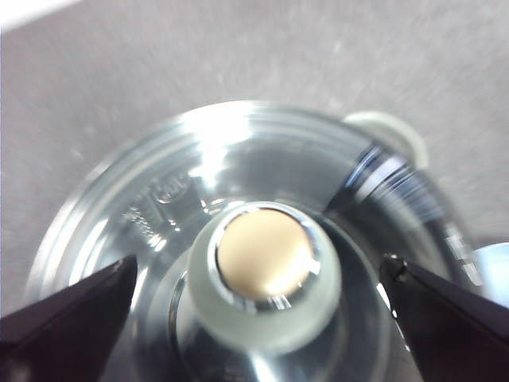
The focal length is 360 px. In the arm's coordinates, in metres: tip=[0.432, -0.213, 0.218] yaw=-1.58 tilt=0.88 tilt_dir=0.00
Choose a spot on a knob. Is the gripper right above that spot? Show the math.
Knob: at (266, 274)
Going straight down, the gripper lands at: (260, 276)
Offset right in the picture ≈ 0.002 m
Offset up in the picture ≈ 0.001 m
Picture right, in the arm's axes = (cos(yaw), sin(yaw)) = (cos(-1.58), sin(-1.58)) = (-0.009, -1.000)
Picture up, in the arm's axes = (-sin(yaw), cos(yaw)) = (1.000, -0.009)
Move = offset right · picture right + offset up · picture up = 0.002 · (-0.009, -1.000) + 0.001 · (1.000, -0.009) = (0.001, -0.002) m
Target = tip + move = (0.432, -0.213) + (0.001, -0.002) = (0.433, -0.215) m
Distance to move = √(0.001² + (-0.002)²) = 0.002 m
Lined up (within 0.02 m)? 0.002 < 0.02, so yes
